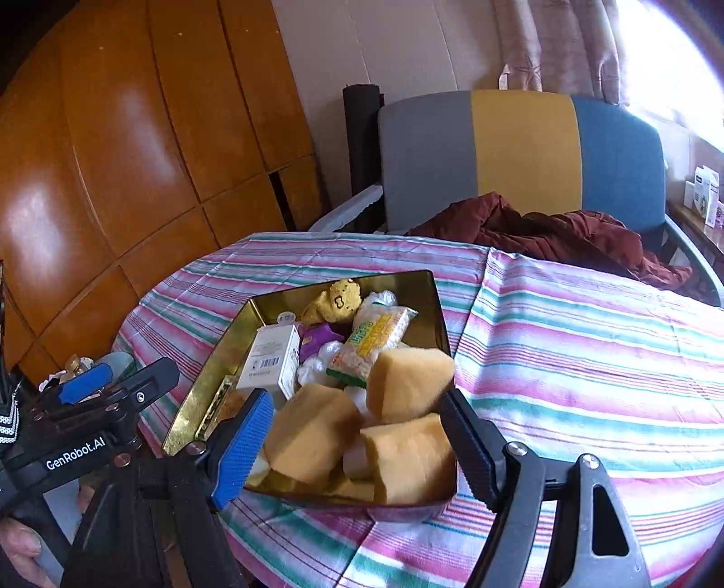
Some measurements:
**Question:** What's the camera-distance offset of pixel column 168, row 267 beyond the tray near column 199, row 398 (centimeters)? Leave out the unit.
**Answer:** 53.3

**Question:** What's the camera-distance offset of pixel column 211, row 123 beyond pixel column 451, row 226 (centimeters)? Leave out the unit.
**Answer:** 22.5

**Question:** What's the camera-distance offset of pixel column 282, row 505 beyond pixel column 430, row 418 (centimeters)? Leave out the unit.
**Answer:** 2.9

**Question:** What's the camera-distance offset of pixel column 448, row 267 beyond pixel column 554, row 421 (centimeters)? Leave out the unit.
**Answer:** 23.7

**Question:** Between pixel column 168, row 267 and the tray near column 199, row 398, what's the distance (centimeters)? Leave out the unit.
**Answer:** 76.7

